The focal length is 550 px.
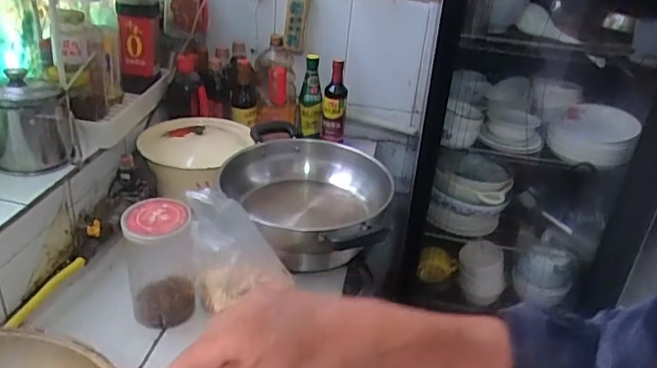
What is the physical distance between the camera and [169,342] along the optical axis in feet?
2.75

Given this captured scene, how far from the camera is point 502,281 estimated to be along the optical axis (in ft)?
4.15

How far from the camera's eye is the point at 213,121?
47.98 inches

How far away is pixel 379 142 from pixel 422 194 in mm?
343

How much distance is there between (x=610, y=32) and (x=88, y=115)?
99.5cm

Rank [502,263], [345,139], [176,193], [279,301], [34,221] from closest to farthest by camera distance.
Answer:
[279,301] < [34,221] < [176,193] < [502,263] < [345,139]

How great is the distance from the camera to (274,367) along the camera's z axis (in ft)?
1.10

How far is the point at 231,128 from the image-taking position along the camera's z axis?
48.31 inches

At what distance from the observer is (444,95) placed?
3.586 ft

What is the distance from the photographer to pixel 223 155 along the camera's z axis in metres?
1.17

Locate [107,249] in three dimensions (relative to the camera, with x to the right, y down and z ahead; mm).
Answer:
(-381, 112, 944)

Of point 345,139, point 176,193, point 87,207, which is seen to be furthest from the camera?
point 345,139

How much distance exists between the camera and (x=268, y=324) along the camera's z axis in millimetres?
347

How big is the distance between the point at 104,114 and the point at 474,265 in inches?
35.09

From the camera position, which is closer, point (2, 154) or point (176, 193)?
point (2, 154)

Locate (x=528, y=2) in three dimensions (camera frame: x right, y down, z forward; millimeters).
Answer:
(397, -362, 1090)

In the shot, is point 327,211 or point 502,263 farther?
point 502,263

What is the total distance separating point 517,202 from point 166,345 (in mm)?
918

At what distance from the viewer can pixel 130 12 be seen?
114.4 cm

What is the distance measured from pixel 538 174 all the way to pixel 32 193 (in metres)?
1.11

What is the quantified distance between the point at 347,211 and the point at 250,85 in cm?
43.7

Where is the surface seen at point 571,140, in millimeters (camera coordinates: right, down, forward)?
(504, -91, 1138)

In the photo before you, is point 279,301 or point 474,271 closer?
point 279,301
